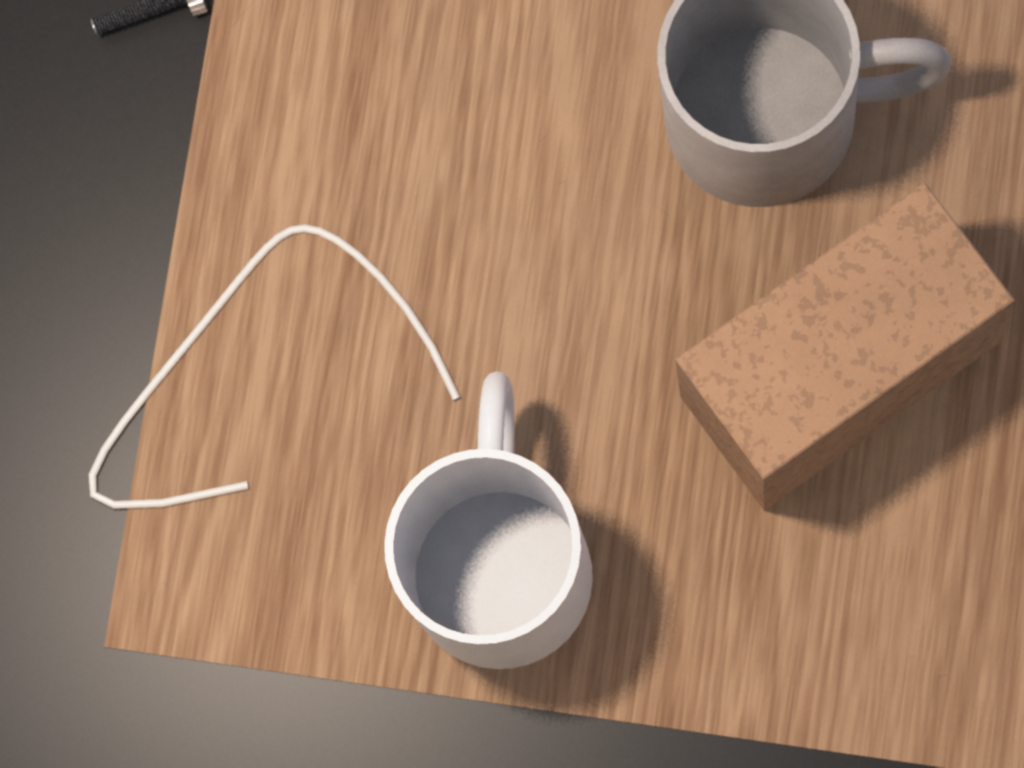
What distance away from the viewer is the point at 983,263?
1336mm

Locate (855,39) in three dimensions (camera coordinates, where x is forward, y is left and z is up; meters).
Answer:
(1.346, -0.131, 0.131)

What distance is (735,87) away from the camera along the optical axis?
4.706ft

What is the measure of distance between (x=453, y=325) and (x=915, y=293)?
19.9 cm

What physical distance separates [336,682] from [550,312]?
0.172 metres

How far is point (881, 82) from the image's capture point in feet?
4.618

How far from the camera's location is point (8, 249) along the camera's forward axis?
1449 mm

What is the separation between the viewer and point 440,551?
140.8 centimetres

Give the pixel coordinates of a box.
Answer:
[844, 346]

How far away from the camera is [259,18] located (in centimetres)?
145.9

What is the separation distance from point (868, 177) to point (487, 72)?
16.1 centimetres

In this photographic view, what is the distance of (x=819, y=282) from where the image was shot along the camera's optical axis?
52.72 inches

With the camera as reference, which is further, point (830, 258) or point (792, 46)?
point (792, 46)

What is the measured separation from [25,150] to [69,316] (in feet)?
0.239

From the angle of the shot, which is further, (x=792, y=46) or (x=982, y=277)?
(x=792, y=46)

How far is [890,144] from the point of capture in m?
1.430

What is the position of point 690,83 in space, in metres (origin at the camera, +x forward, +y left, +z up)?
(1.436, -0.072, 0.122)
